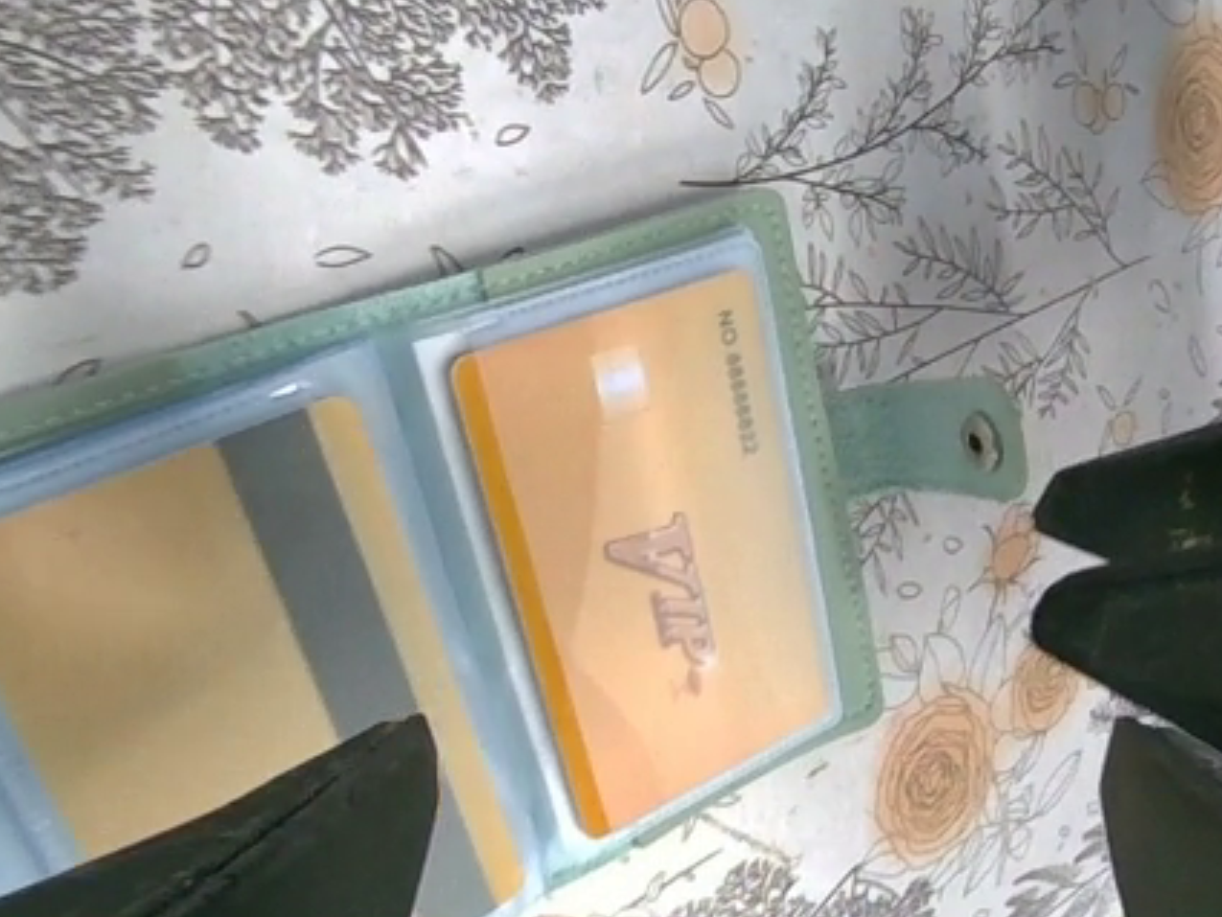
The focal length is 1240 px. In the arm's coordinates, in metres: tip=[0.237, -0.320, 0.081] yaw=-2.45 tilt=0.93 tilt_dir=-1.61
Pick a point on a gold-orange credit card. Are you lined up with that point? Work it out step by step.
Gold-orange credit card: pixel (639, 472)
Where the gripper would land if lowered straight down: (521, 653)
Offset right in the image ≈ 0.022 m
Offset up in the image ≈ 0.027 m
Image right, in the arm's axes = (cos(yaw), sin(yaw)) = (cos(-2.45), sin(-2.45)) = (-0.770, -0.638)
Image up, in the arm's axes = (-sin(yaw), cos(yaw)) = (0.638, -0.770)
Move = offset right × image right + offset up × image up = 0.022 × (-0.770, -0.638) + 0.027 × (0.638, -0.770) = (0.000, -0.035) m
New position = tip + move = (0.237, -0.320) + (0.000, -0.035) = (0.237, -0.355) m
Distance to move = √(0.000² + (-0.035)²) = 0.035 m
Lined up (within 0.02 m)? 0.035 ≥ 0.02, so no
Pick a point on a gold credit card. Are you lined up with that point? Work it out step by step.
Gold credit card: pixel (191, 607)
Where the gripper would land if lowered straight down: (521, 653)
Offset right in the image ≈ -0.047 m
Offset up in the image ≈ 0.015 m
Image right, in the arm's axes = (cos(yaw), sin(yaw)) = (cos(-2.45), sin(-2.45)) = (-0.770, -0.638)
Image up, in the arm's axes = (-sin(yaw), cos(yaw)) = (0.638, -0.770)
Move = offset right × image right + offset up × image up = -0.047 × (-0.770, -0.638) + 0.015 × (0.638, -0.770) = (0.046, 0.018) m
New position = tip + move = (0.237, -0.320) + (0.046, 0.018) = (0.283, -0.302) m
Distance to move = √(0.046² + 0.018²) = 0.049 m
Lined up (within 0.02 m)? 0.049 ≥ 0.02, so no
